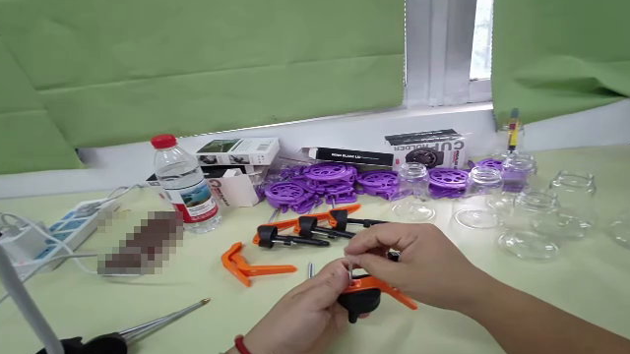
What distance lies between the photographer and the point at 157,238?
1.845ft

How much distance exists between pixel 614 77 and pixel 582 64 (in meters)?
0.074

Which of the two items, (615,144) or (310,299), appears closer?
(310,299)

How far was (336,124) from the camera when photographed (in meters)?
0.668

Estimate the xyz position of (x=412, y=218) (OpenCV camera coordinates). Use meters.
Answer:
(0.159, 0.088, 0.518)

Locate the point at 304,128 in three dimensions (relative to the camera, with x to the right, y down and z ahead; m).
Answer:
(-0.023, -0.138, 0.663)

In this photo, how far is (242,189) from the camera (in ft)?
1.940

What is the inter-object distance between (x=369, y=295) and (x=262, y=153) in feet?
1.226

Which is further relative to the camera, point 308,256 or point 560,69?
point 560,69

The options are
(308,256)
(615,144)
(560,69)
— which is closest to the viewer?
(308,256)

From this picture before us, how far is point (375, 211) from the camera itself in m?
0.548

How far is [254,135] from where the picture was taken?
2.174 ft

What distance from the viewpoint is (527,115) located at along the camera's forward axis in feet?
1.961

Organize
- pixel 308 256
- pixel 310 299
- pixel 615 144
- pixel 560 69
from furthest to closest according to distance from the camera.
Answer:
pixel 615 144 → pixel 560 69 → pixel 308 256 → pixel 310 299

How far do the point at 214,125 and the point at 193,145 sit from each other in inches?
2.85

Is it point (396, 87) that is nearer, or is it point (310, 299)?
point (310, 299)

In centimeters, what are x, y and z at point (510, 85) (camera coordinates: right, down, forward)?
(39.3, -24.4, 59.3)

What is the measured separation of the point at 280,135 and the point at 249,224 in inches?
9.92

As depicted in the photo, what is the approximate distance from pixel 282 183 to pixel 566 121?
1.970 ft

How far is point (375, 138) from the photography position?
657 mm

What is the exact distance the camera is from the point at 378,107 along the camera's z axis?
2.238 ft

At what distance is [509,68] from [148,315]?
0.808 m

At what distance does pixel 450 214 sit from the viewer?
505 millimetres
